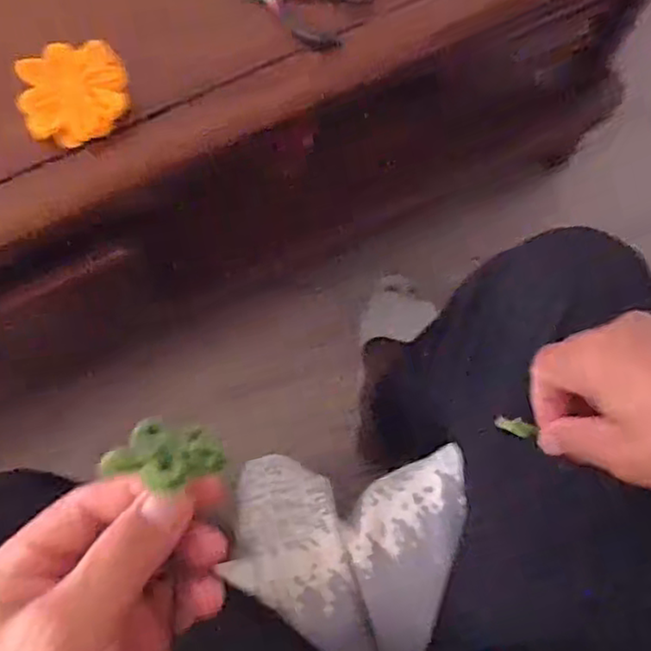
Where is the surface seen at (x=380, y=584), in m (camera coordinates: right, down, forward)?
(0.039, 0.185, 0.477)

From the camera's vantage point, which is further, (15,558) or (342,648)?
(342,648)

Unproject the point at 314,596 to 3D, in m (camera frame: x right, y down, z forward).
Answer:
(-0.008, 0.191, 0.469)

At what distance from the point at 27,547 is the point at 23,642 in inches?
1.69

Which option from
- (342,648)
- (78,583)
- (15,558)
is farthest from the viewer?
(342,648)

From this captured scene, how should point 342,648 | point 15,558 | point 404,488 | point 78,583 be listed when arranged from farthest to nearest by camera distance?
point 404,488 → point 342,648 → point 15,558 → point 78,583

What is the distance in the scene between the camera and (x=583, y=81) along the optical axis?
2.880 ft

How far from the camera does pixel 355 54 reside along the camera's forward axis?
687mm

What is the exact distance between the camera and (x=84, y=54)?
0.532 metres

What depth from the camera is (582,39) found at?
0.842 m

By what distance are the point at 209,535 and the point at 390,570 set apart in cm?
24.0

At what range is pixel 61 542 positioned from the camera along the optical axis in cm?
25.8

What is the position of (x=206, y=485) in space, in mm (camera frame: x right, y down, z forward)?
(-48, 66, 275)

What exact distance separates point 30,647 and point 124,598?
3.3 cm

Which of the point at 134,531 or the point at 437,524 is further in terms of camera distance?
the point at 437,524

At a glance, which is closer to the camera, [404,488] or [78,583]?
[78,583]

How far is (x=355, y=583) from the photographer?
0.475 meters

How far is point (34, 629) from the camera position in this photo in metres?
0.223

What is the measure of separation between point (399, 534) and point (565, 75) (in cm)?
66.0

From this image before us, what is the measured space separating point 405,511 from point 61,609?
31.0 centimetres

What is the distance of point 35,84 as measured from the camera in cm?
51.8

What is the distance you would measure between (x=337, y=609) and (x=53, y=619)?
0.930ft

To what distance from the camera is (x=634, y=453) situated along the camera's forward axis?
12.46 inches
